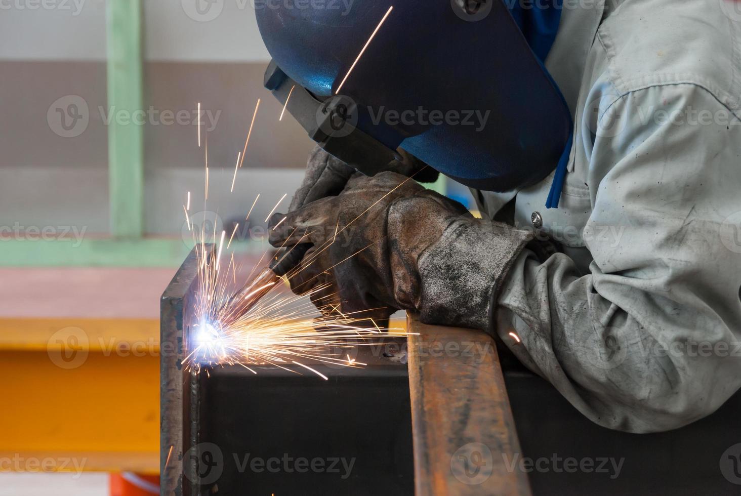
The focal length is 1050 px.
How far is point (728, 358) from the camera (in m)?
1.088
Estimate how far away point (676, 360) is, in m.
1.069
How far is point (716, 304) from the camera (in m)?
1.080
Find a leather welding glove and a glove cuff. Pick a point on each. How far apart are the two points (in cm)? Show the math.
Leather welding glove: at (399, 252), depth ≈ 121.0 cm
Glove cuff: at (467, 271), depth ≈ 115.6 cm
Difference across the image ≈ 7.7 cm
Depth difference = 121.0 - 115.6 = 5.4 cm
Straight-line distance = √(difference across the image² + depth difference²) = √(7.7² + 5.4²) = 9.4 cm
